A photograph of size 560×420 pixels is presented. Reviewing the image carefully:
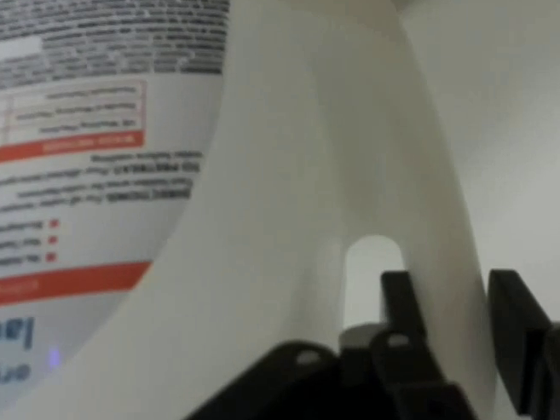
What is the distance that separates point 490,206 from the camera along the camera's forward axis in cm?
37.6

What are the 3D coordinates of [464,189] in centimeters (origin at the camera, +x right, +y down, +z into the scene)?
(10.7, -1.2, 35.6)

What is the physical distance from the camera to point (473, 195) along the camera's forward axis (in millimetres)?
362

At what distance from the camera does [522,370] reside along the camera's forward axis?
0.134 m

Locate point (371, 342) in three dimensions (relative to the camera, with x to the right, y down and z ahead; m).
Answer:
(0.019, 0.027, 0.126)

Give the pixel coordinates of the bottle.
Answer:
(281,192)

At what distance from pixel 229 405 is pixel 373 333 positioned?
4.3cm

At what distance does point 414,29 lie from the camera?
24.9 cm

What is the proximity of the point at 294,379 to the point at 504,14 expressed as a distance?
7.53 inches

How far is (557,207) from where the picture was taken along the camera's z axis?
38.1 centimetres

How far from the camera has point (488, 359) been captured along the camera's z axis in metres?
0.165

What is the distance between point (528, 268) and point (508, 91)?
223 millimetres

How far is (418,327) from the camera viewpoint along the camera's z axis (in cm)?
13.1

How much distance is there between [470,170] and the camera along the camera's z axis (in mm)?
340

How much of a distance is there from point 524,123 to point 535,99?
0.058 ft
